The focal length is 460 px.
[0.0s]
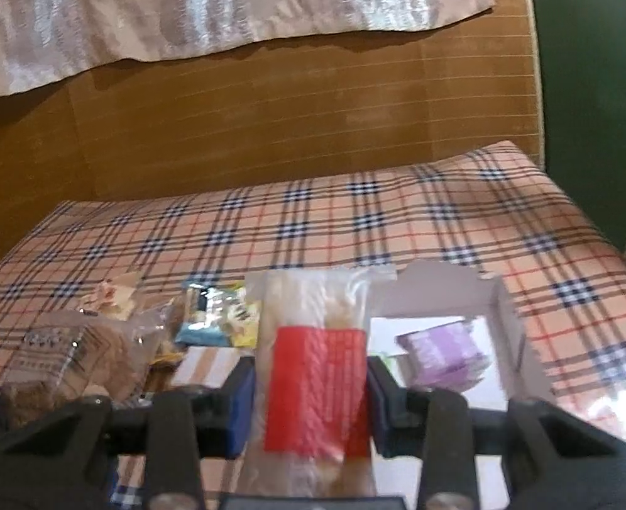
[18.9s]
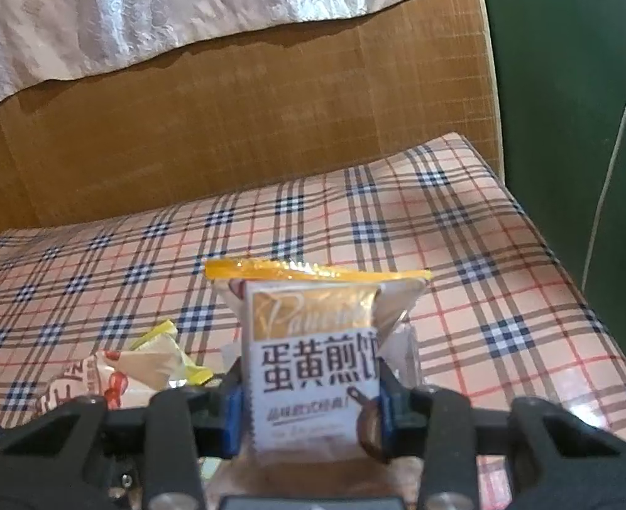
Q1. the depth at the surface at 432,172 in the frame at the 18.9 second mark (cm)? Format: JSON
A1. {"result_cm": 57}

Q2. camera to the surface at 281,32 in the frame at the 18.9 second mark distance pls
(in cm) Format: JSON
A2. {"result_cm": 71}

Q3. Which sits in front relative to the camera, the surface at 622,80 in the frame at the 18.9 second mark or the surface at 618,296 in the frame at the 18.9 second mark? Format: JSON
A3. {"result": "surface at 622,80 in the frame at the 18.9 second mark"}

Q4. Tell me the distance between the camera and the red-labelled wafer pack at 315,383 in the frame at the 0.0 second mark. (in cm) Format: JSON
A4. {"result_cm": 12}

